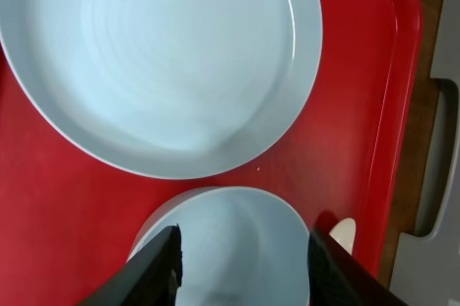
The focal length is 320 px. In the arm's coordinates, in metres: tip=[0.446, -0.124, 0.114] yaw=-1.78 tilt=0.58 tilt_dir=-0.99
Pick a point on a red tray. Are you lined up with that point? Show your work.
Red tray: at (39, 212)
Where the gripper would land: (173, 177)
Error right in the image ≈ -0.071 m
Error up in the image ≈ -0.018 m
Image right, in the arm's axes = (cos(yaw), sin(yaw)) = (cos(-1.78), sin(-1.78)) = (-0.208, -0.978)
Image up, in the arm's axes = (-sin(yaw), cos(yaw)) = (0.978, -0.208)
Move = error right · image right + error up · image up = -0.071 · (-0.208, -0.978) + (-0.018) · (0.978, -0.208) = (-0.003, 0.073) m
New position = tip + move = (0.446, -0.124) + (-0.003, 0.073) = (0.443, -0.051) m
Distance to move = √((-0.003)² + 0.073²) = 0.073 m
Lined up (within 0.02 m)? 0.073 ≥ 0.02, so no
